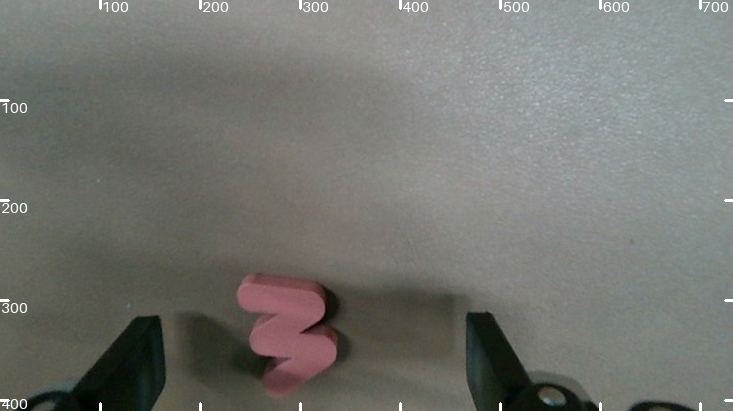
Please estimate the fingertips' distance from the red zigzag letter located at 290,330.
The red zigzag letter located at 290,330 is 1.6 centimeters away.

